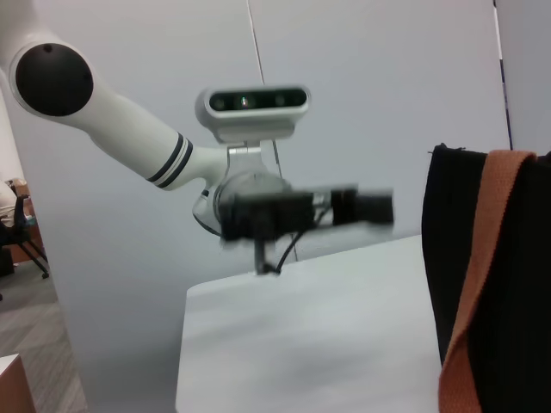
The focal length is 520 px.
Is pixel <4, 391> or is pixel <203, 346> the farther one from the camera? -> pixel <4, 391>
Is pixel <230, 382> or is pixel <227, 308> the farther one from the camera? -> pixel <227, 308>
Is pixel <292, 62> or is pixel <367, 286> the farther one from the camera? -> pixel <292, 62>
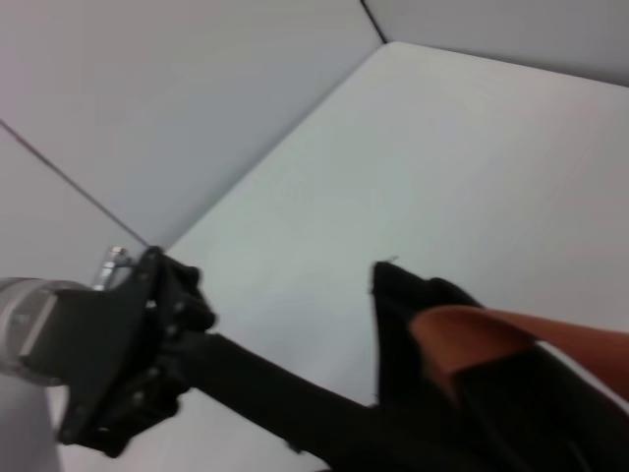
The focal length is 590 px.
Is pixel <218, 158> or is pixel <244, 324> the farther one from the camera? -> pixel <218, 158>
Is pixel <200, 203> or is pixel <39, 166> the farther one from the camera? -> pixel <200, 203>
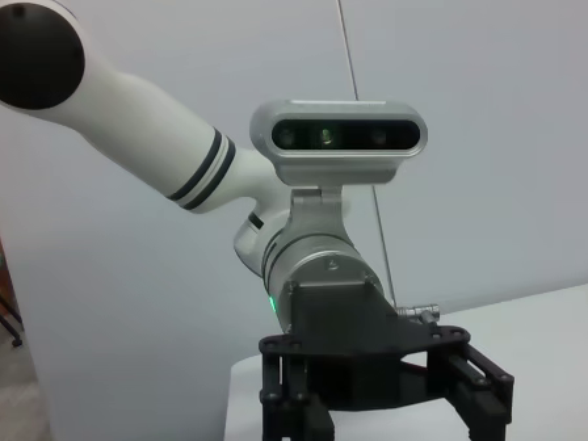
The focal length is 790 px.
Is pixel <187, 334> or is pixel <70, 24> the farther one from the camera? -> pixel <187, 334>
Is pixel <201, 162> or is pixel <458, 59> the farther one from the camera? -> pixel <458, 59>
